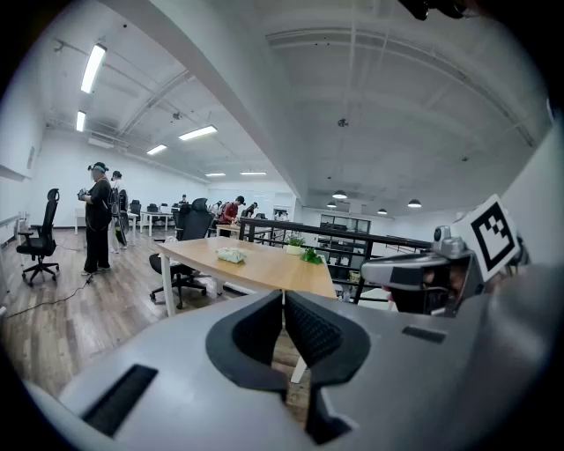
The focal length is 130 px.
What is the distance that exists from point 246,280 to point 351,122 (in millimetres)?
3686

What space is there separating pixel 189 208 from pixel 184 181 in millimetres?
4645

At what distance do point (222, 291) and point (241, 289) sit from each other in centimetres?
25.5

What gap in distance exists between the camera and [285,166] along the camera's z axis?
2786 mm

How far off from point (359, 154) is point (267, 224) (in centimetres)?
397.4

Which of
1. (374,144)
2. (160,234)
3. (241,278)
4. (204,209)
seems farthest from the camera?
(160,234)

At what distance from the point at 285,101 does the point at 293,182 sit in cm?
210.5

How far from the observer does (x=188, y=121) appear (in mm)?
2789

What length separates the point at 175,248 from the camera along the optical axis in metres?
0.789

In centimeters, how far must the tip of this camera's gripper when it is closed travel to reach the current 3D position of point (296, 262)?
87.4

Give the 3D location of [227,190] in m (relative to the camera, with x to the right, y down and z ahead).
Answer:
(-2.598, -1.703, 6.144)

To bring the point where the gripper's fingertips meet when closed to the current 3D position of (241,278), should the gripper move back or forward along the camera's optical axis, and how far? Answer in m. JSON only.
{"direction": "forward", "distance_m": 0.491}

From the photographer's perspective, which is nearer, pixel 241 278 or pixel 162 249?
pixel 241 278

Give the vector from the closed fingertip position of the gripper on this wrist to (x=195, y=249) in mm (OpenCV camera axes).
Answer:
(-632, 123, 755)

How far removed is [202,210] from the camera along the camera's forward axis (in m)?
1.494

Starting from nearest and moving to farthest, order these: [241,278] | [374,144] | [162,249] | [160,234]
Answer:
[241,278], [162,249], [374,144], [160,234]

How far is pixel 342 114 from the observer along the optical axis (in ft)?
7.352

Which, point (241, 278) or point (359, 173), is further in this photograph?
point (359, 173)

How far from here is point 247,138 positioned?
151.95 inches

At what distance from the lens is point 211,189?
237.35 inches

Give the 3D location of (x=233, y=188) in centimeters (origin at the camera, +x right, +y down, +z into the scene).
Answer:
(-232.9, -178.0, 614.9)

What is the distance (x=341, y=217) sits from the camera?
682.6 cm

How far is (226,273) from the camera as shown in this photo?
24.47 inches

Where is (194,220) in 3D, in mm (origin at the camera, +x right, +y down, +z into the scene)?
(-1113, -62, 1538)

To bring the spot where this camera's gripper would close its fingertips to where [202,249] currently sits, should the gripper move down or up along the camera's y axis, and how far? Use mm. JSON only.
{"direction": "down", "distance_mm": 127}

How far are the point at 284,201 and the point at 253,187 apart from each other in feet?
5.310

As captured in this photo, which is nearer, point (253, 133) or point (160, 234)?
point (253, 133)
